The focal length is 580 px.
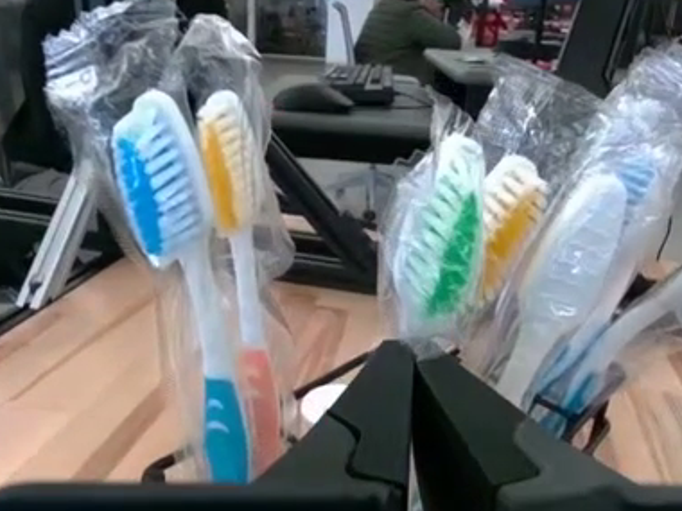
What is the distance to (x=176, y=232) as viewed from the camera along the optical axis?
0.114 meters

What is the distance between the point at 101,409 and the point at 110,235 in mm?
226

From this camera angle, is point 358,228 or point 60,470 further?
point 358,228

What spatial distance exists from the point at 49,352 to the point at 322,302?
0.196 meters

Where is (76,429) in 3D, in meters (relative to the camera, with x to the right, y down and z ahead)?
(-0.142, 0.094, 0.312)

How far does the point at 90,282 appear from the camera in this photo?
474mm

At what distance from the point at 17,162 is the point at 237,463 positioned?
4.322 feet

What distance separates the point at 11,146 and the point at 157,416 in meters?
1.179

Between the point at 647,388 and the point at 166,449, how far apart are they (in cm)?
30.2

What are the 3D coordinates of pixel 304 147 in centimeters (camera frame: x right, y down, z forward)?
(-5.3, -15.7, 85.5)

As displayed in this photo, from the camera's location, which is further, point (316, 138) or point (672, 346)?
point (316, 138)

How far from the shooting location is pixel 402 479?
0.061m

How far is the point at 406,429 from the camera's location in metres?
0.071

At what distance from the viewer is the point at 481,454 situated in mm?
64

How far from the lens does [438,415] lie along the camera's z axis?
77 millimetres

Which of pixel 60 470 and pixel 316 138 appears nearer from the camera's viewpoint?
pixel 60 470

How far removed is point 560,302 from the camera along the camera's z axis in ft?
0.377

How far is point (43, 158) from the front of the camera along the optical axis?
1205 mm

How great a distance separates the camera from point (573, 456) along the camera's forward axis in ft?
0.205

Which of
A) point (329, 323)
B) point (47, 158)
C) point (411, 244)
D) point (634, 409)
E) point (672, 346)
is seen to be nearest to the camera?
point (411, 244)

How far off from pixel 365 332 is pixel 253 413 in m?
0.288

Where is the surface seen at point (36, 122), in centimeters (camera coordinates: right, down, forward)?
(-61.4, -26.8, 118.8)

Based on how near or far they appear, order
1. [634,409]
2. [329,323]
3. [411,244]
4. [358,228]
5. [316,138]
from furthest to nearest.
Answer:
[316,138]
[358,228]
[329,323]
[634,409]
[411,244]
